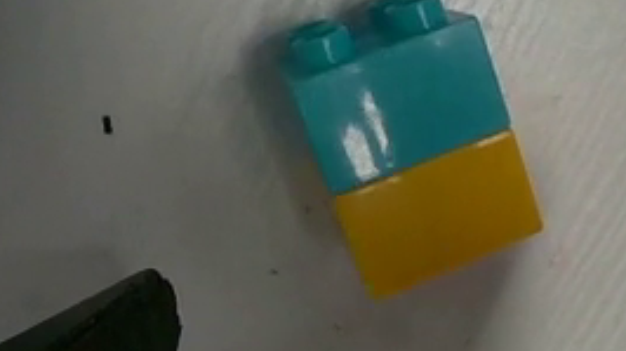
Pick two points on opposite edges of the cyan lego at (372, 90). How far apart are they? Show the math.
Actual span ≈ 3.1 cm
Endpoints: (303, 117), (486, 47)
Span in pixels = √((486 − 303)² + (117 − 47)²) = 196 px
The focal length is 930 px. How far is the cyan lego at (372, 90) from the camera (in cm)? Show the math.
Depth = focal length × actual span ÷ span in pixels = 930 × 3.1 ÷ 196 = 14.7 cm
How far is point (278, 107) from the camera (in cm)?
17.1
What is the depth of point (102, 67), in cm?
16.2
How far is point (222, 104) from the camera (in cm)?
16.9
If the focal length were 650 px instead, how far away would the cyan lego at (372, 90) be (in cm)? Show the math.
Depth = focal length × actual span ÷ span in pixels = 650 × 3.1 ÷ 196 = 10.3 cm
